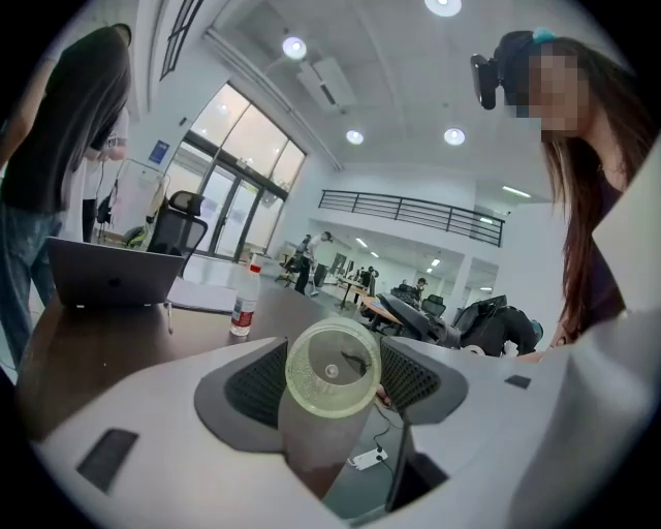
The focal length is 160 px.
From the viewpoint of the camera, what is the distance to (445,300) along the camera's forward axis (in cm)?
444.2

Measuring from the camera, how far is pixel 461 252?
135.37 inches

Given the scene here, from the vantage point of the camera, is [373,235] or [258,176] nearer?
[258,176]

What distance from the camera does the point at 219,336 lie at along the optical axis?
361 millimetres

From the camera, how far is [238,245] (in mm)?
3957

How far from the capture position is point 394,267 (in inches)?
226.61

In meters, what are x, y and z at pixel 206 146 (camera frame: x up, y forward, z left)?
(2.604, 2.438, 2.852)

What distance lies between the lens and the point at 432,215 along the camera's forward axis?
3859 millimetres

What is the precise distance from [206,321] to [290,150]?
5.432 meters

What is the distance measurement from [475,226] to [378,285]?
3820 mm

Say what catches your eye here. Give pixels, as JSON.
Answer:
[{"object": "cup", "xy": [333, 369]}]

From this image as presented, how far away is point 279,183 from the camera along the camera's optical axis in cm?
436.9

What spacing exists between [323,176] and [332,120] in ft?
6.499

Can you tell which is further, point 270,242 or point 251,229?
point 270,242

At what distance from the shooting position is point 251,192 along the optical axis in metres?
3.811

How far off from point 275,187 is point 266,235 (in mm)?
1476

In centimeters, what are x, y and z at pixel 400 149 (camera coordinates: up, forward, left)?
(349.5, 401.2, -207.6)

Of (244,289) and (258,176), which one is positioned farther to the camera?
(258,176)
